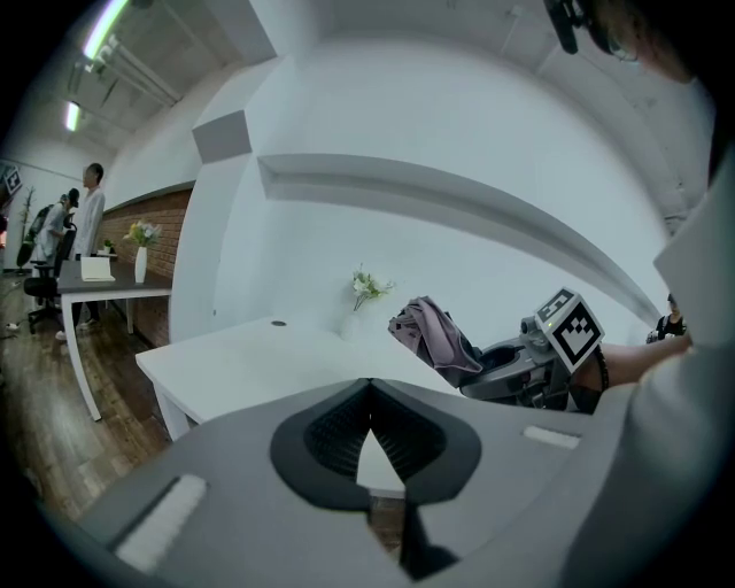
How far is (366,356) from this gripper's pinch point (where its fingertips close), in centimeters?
49.8

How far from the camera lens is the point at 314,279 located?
2.472 feet

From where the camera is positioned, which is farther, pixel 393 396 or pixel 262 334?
pixel 262 334

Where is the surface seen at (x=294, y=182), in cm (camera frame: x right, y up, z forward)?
(-36.8, 56.2, 74.8)

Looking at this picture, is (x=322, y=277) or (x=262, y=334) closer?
(x=262, y=334)

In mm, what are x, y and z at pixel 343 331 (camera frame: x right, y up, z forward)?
(-96, -154, 687)

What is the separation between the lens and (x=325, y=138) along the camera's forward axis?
1.871 feet

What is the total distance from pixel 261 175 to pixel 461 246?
100.3 centimetres

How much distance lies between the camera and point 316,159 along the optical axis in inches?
24.12

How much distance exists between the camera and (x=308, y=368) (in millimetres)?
421

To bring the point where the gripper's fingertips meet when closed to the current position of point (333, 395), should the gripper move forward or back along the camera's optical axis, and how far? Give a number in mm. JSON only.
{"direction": "back", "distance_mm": 27}

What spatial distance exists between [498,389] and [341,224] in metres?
0.762

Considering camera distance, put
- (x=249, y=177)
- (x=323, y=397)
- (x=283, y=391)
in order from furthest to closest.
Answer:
(x=249, y=177), (x=283, y=391), (x=323, y=397)

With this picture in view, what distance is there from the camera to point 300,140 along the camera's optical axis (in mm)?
579

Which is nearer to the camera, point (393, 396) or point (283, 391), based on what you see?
point (393, 396)

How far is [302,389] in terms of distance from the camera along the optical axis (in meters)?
0.328

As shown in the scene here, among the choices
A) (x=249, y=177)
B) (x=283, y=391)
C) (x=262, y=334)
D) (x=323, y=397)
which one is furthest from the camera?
(x=249, y=177)

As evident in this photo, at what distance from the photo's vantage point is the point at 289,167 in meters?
0.689

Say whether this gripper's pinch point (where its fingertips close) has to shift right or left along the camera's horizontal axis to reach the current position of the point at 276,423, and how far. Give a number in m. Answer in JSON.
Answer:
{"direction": "left", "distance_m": 0.045}

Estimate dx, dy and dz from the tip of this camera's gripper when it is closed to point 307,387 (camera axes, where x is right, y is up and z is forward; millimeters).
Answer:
(-140, -153, 230)

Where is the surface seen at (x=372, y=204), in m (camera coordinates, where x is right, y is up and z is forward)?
(0.023, 0.394, 0.722)

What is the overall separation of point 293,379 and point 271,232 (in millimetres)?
713

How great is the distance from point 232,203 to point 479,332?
122.9 centimetres

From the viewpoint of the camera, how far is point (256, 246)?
30.43 inches

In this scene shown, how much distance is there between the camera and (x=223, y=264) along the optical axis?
2.011ft

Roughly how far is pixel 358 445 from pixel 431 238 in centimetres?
75.7

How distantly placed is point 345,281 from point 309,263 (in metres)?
0.186
